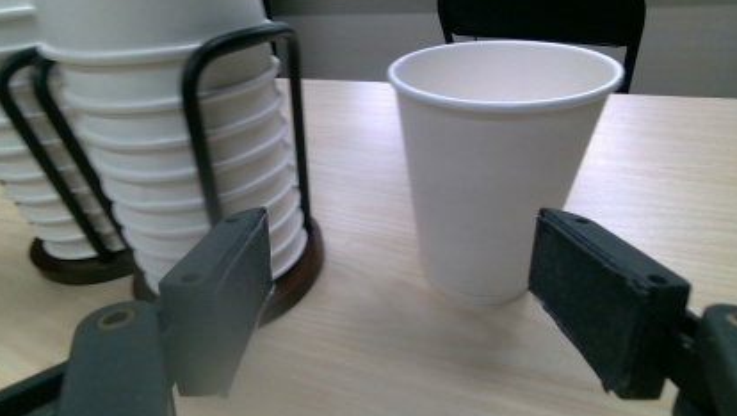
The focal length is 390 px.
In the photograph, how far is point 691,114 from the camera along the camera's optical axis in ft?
1.186

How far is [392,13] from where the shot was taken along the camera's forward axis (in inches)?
57.19

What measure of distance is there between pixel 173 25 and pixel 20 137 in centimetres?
11.3

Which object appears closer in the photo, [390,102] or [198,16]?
[198,16]

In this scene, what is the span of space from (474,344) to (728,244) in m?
0.162

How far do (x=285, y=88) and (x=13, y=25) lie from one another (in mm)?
371

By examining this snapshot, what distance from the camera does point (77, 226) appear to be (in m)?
0.214

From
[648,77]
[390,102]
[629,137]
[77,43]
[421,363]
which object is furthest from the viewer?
[648,77]

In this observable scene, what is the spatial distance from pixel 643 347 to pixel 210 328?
77mm

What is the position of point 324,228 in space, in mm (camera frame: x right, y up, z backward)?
(-29, -14, -255)

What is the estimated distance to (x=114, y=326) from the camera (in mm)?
59

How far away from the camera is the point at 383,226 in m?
0.251

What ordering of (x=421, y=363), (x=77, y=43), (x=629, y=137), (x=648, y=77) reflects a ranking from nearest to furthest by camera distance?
(x=77, y=43)
(x=421, y=363)
(x=629, y=137)
(x=648, y=77)

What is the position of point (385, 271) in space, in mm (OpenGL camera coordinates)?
(9, -36, -217)

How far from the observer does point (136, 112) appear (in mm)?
133

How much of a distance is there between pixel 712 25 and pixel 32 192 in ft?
5.071

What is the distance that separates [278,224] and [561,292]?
133 millimetres

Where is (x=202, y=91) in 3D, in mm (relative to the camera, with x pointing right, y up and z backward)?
(-61, 42, -140)

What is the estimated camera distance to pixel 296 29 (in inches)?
65.38

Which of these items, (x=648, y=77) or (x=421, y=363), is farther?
(x=648, y=77)

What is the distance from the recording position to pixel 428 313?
18.9 cm

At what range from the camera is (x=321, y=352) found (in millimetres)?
175

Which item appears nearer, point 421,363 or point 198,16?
point 198,16
